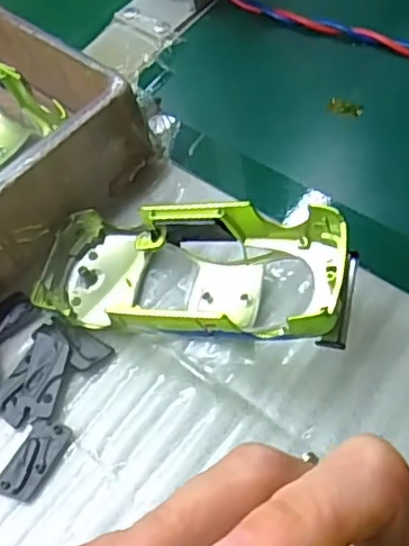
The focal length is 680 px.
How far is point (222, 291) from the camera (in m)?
0.27
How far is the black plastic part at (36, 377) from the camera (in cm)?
28.2
